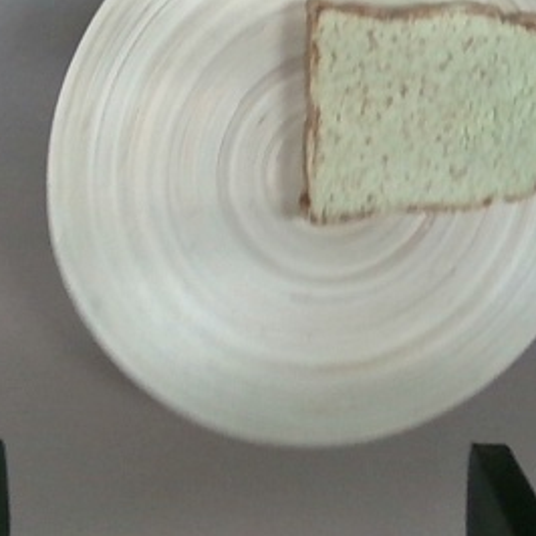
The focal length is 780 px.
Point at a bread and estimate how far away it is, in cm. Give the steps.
Pixel: (440, 111)
Edges: (436, 213), (442, 4)
Span in the image = √((442 - 436)² + (213 - 4)²) = 209 px
Actual span ≈ 11.2 cm
Depth = focal length · actual span / span in the image = 780 · 11.2 / 209 = 41.8 cm
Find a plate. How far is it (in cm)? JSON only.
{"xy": [200, 208], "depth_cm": 41.5}
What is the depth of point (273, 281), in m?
0.44
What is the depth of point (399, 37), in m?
0.39
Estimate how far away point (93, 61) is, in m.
0.36
